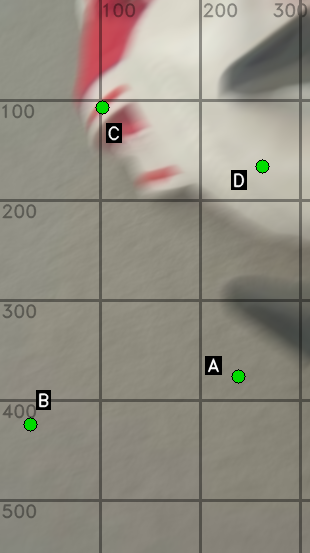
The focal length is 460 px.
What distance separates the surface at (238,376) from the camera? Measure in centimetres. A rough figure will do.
15 centimetres
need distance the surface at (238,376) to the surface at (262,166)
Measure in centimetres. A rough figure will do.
8 centimetres
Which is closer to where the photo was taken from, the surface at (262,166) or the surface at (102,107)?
the surface at (262,166)
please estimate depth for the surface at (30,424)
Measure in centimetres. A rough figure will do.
21 centimetres
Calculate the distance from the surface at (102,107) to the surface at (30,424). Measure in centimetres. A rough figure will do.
13 centimetres
